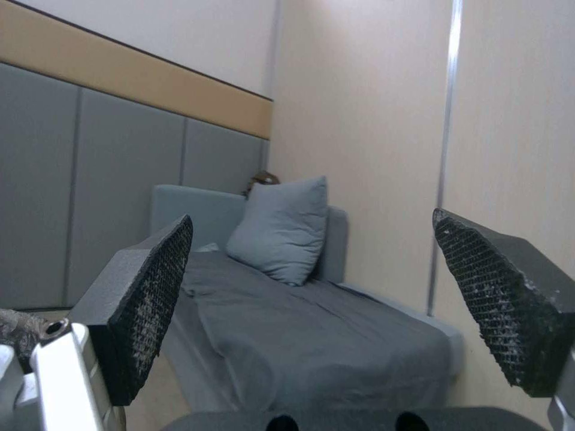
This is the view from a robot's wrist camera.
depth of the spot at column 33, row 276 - 57 in
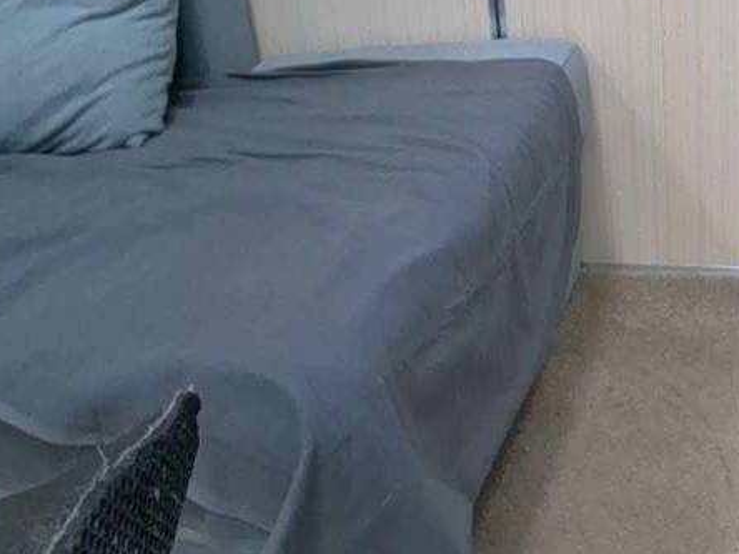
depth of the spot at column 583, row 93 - 46 in
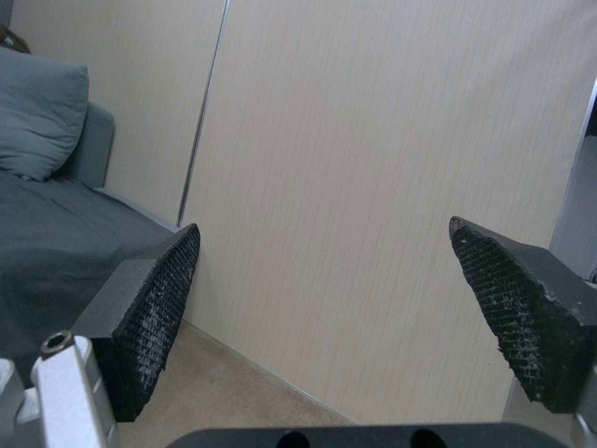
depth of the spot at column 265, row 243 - 47 in
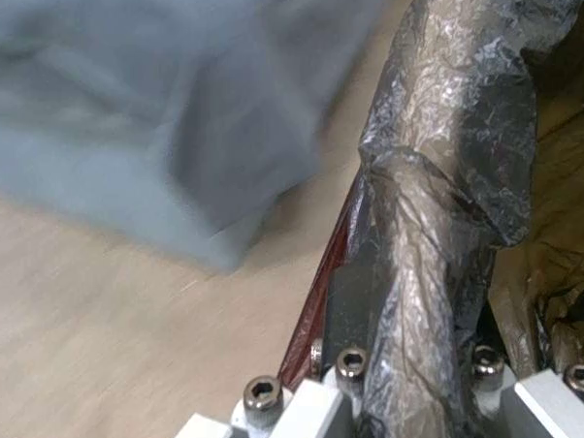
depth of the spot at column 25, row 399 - 23 in
